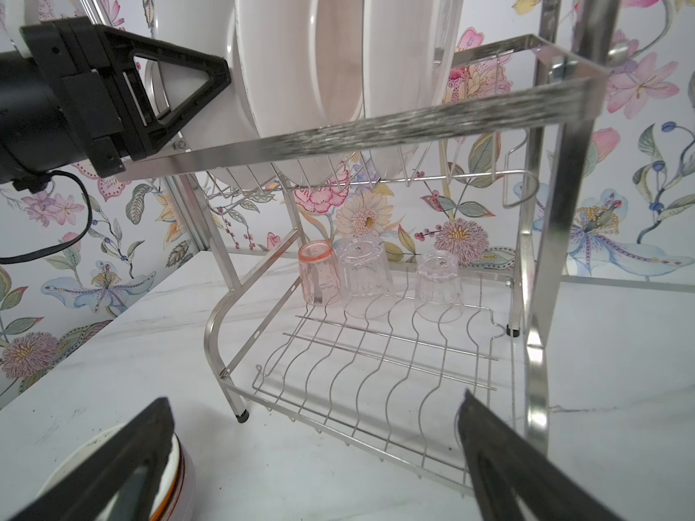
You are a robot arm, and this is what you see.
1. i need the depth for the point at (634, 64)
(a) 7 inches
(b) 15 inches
(b)
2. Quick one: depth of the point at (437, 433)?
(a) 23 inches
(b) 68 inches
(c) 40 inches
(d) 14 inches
(d)
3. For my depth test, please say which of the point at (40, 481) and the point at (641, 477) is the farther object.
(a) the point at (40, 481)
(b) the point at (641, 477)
(a)
